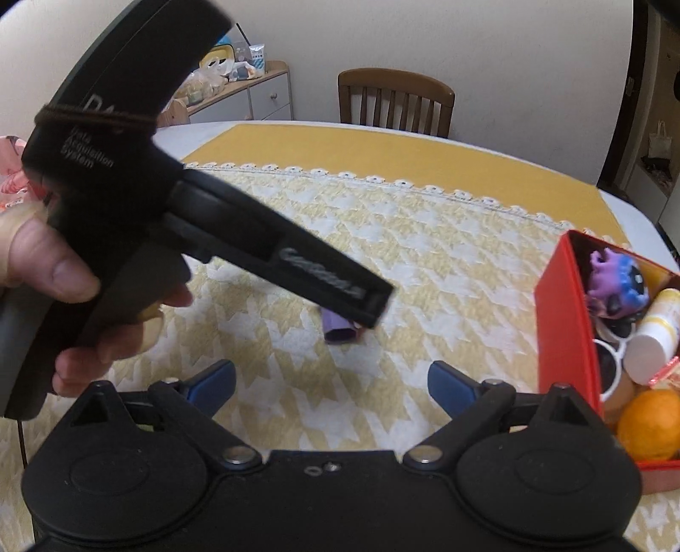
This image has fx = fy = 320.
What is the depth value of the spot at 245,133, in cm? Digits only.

49.1

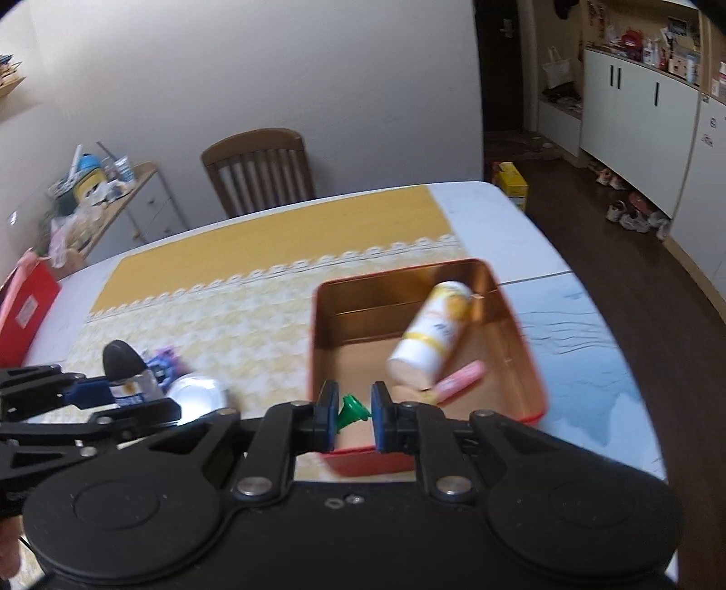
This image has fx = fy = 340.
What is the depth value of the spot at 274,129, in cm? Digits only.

95.9

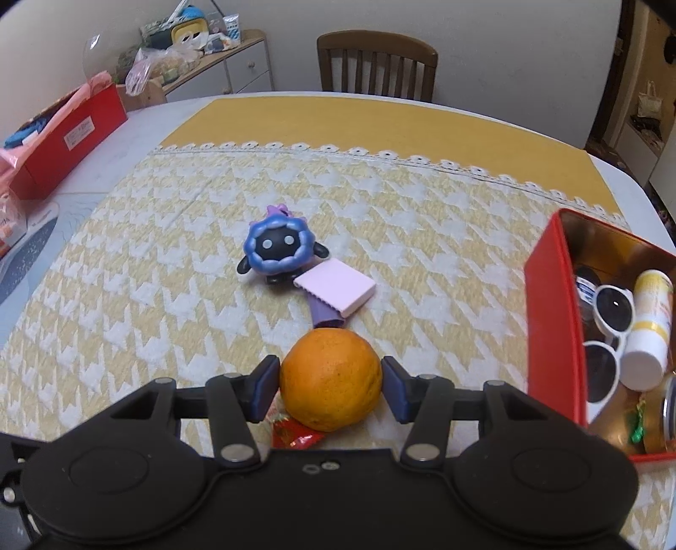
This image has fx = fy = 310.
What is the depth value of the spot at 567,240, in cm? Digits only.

20.2

